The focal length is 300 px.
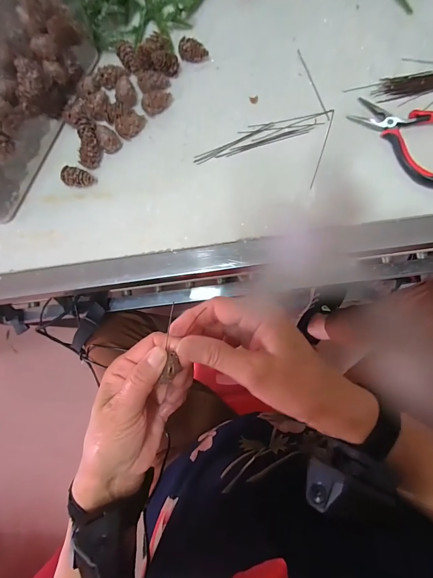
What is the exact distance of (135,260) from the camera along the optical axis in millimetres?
341

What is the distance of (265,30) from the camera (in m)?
0.374

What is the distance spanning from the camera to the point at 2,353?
44.86 inches

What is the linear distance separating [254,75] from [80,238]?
0.940 ft

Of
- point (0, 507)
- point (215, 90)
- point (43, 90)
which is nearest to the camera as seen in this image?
point (43, 90)

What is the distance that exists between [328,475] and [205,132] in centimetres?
35.9

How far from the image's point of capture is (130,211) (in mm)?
351

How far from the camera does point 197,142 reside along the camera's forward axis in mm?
360

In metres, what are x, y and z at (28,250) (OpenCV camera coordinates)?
(-0.219, -0.045, 0.355)

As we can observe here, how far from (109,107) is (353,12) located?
31.4cm

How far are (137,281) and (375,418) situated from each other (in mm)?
258

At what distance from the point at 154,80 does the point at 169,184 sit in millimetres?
123

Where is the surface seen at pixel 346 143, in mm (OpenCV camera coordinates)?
(145, -162, 339)

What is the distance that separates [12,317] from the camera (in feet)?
1.836

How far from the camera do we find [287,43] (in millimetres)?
368

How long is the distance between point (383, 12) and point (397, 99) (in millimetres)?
118

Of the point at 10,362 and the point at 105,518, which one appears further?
the point at 10,362

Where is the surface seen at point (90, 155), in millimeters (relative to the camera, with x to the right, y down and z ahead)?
(-142, -151, 344)

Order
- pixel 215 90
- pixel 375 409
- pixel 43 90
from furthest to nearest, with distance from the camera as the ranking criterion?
pixel 215 90 > pixel 43 90 > pixel 375 409

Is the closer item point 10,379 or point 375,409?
point 375,409

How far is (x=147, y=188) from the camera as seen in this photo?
0.351 metres

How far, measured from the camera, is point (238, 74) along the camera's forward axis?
372mm

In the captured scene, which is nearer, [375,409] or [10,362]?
[375,409]
